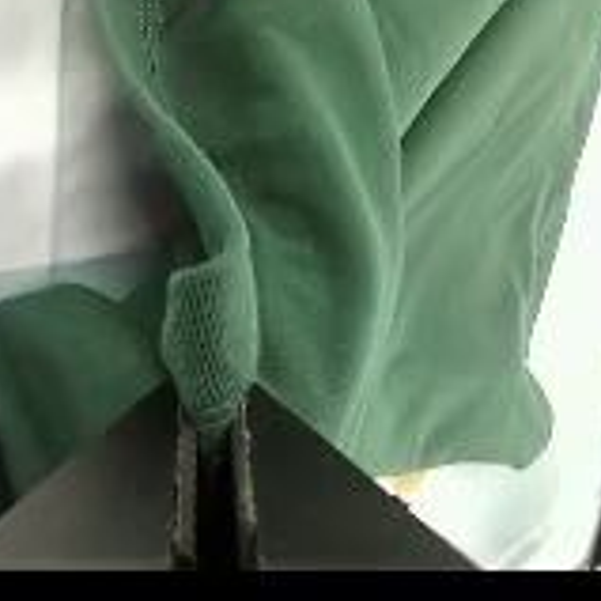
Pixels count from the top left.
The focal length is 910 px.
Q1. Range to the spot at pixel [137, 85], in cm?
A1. About 25.5 centimeters.

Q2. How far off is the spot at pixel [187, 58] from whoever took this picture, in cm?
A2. About 26.5 centimeters.

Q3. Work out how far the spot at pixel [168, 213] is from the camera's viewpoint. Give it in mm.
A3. About 290 millimeters.

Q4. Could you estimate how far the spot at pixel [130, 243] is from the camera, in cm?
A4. About 28.1 centimeters.

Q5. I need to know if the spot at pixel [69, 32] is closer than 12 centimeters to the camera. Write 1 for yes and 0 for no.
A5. 0

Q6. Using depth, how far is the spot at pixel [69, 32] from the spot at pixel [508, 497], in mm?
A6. About 436 millimeters.

